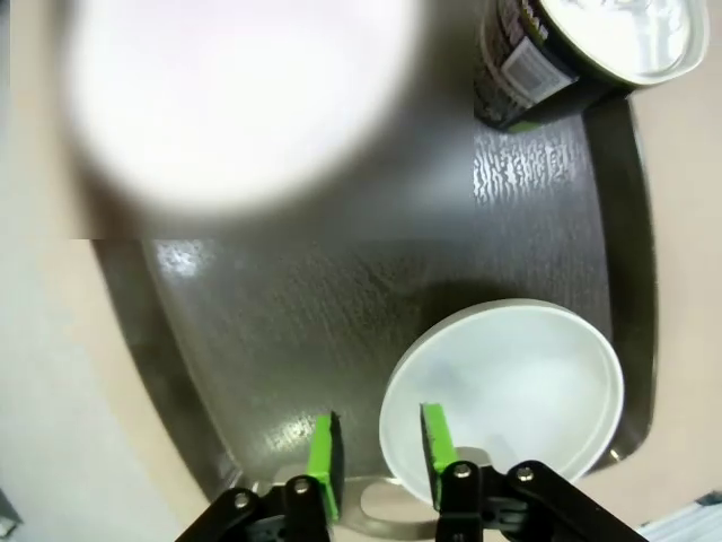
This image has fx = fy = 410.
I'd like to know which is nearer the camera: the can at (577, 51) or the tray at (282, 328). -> the can
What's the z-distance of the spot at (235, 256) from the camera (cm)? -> 21.2cm
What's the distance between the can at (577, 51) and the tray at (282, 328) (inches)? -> 7.5in
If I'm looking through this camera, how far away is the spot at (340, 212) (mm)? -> 199mm
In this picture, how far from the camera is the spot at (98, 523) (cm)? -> 31.5cm
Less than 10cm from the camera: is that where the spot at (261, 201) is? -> no
